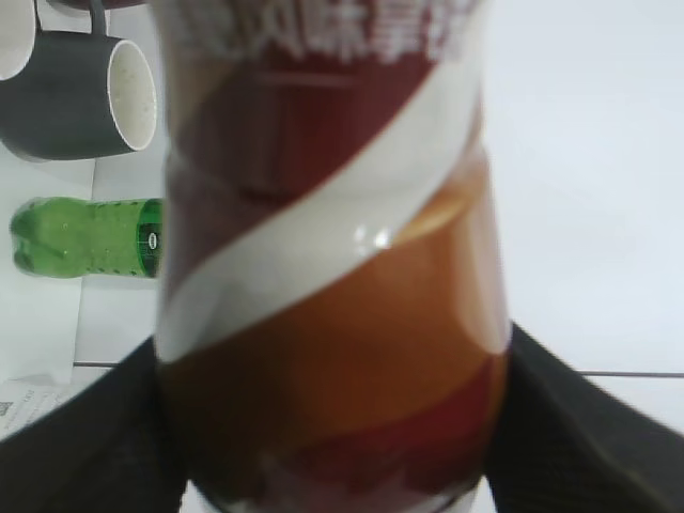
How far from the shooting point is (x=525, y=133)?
0.499 meters

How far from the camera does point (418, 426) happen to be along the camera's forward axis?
0.073 m

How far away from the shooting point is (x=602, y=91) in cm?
49.9

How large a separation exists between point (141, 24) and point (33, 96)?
223mm

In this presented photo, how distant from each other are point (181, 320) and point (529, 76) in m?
0.493

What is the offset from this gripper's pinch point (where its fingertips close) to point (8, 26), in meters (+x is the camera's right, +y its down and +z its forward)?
(-0.163, -0.128, 0.136)

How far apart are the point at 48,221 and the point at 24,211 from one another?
0.84 inches

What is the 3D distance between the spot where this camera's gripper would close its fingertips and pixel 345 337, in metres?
0.055

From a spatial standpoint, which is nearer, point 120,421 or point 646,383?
point 120,421

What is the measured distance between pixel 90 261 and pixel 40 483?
0.355m

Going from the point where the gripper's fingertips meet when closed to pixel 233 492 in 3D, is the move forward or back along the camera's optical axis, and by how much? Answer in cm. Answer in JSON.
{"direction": "back", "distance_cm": 4.3}

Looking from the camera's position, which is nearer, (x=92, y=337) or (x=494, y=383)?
(x=494, y=383)

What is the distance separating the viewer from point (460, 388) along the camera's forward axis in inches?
3.00

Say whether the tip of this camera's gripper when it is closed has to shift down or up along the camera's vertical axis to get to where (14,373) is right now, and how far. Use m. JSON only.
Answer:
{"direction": "down", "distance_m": 0.072}

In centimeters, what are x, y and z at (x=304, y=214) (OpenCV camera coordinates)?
(-0.5, -0.3, 6.8)

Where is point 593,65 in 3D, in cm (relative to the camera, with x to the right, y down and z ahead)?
(23.5, -16.1, 49.8)

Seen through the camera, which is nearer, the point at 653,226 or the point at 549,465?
the point at 549,465

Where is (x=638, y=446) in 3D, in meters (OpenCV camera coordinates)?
(0.037, 0.027, 0.067)

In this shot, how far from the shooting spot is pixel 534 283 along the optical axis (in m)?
0.503

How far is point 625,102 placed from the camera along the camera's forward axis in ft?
1.639

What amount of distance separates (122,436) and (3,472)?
1.6 centimetres

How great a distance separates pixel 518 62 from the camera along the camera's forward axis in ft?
1.629

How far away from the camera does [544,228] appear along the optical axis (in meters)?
0.502

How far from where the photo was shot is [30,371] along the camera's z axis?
39.8cm

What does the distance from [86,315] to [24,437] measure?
0.438 metres
